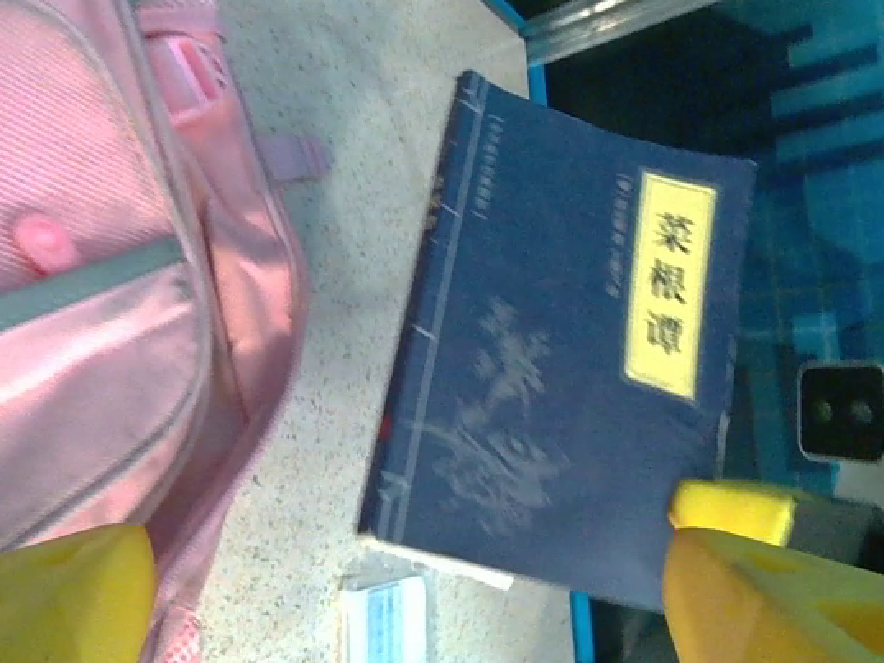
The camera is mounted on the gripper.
Query: Splitting the photo into two halves along a vertical line through the gripper, is the dark blue book found in the left or right part?
a. left
b. right
Result: b
Query: A card covers exactly one half of the image, right or left. Which half must it be if the part of the bag near column 89, row 287 is hidden?
a. right
b. left
Result: b
Query: Would tapping the bag near column 89, row 287 from the right move it closer to the middle of the image?
a. yes
b. no
Result: b
Query: Which sideways error, left or right from the camera's view, does the dark blue book have when the gripper is the reference?
a. left
b. right
Result: b
